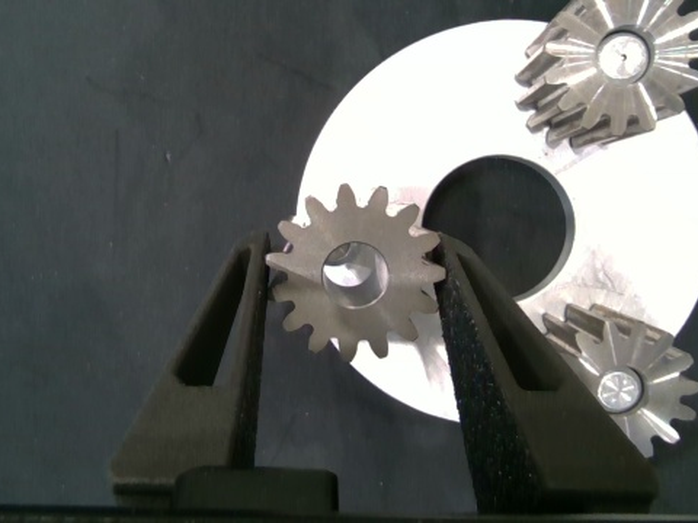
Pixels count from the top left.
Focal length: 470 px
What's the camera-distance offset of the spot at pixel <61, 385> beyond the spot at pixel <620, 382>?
1.6in.

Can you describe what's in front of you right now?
My two black gripper fingers are holding a metal gear with a hole through its centre. Behind it, a pale, shiny disc with a large round opening lies on a dark surface. Two more metal gears sit at the right, each with a round pin showing at its centre.

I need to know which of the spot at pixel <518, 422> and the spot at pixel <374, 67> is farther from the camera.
The spot at pixel <374, 67>.

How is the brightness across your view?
It's uneven, with the pale disc looking washed out in places while the background stays dark.

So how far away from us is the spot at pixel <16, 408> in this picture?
7.2in.

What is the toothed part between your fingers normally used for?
A gear is used to pass rotation from one machine part to another.

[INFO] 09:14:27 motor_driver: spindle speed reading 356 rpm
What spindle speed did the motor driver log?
356 rpm

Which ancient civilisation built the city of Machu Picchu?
Machu Picchu was built by the Inca in the fifteenth century.

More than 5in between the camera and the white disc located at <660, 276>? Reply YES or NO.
YES.

